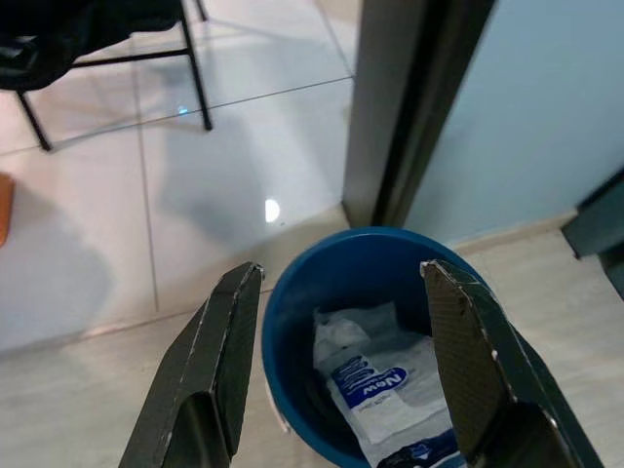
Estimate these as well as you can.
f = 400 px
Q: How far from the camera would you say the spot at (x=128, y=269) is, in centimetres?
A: 84.4 cm.
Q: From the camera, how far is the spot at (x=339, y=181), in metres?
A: 0.930 m.
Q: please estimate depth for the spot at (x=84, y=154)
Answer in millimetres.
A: 959 mm.
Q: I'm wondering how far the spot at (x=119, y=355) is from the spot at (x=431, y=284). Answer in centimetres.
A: 81.7 cm.
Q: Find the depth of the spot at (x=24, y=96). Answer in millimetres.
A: 888 mm.
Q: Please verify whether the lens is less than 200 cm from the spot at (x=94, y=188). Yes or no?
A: Yes.
